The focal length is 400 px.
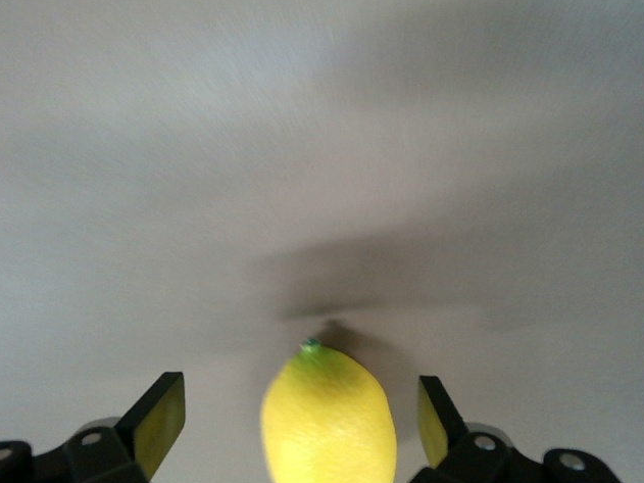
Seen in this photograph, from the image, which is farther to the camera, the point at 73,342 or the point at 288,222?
the point at 73,342

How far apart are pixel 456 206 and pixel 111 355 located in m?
0.204

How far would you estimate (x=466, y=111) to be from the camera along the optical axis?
14.5cm

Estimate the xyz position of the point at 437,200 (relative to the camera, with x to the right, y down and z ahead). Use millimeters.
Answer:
(47, -17, 160)

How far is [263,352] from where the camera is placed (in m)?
0.207

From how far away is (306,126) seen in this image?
0.156 meters

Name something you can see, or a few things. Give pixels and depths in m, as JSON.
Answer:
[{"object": "lemon", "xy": [329, 424], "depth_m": 0.158}]

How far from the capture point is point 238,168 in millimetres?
168

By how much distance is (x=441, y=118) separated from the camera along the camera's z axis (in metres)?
0.147

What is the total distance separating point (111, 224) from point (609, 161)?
0.213 m

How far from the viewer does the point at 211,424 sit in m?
0.236

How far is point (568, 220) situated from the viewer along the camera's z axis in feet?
0.508

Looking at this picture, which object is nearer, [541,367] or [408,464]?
[541,367]

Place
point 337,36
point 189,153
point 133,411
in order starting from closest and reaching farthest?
point 133,411 < point 337,36 < point 189,153

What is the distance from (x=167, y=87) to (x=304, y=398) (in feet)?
0.452

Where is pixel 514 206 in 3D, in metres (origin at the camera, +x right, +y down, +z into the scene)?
(0.077, -0.014, 0.156)

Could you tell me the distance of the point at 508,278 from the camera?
0.169 meters

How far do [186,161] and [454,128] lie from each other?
11.1 cm
